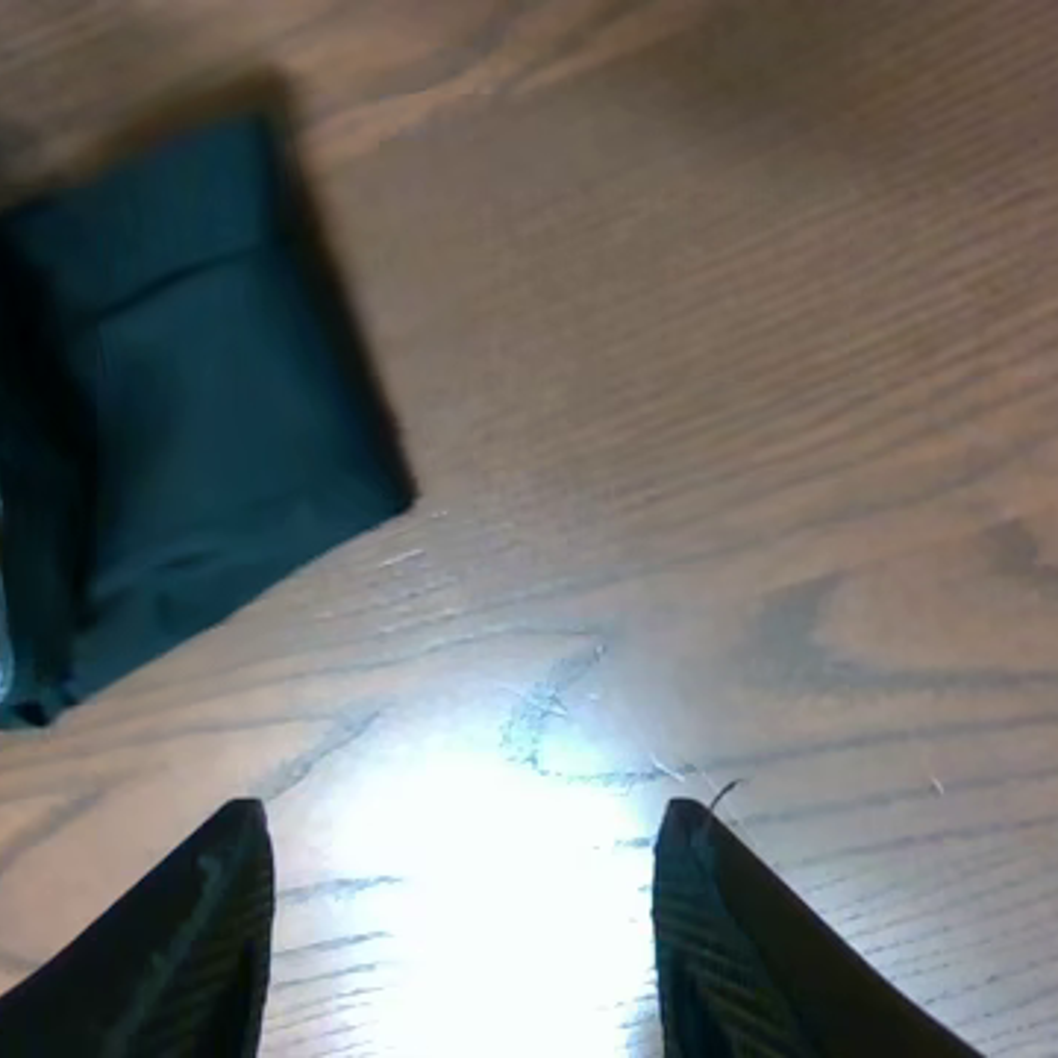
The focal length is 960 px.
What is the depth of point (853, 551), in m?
0.304
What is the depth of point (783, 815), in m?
0.315
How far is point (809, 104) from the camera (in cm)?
29.5
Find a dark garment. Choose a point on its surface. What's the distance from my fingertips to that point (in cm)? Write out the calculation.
Where the fingertips would meet: at (462, 875), depth ~ 9.5 cm
Dark garment: at (130, 318), depth ~ 32.1 cm
Ahead = object depth - fingertip depth = 32.1 - 9.5 = 22.6 cm
Right of the fingertips ~ -11.2 cm
Down from the fingertips ~ -10.4 cm
Total distance = sqrt(ahead**2 + right**2 + down**2) = sqrt(22.6**2 + (-11.2)**2 + (-10.4)**2) = 27.3 cm
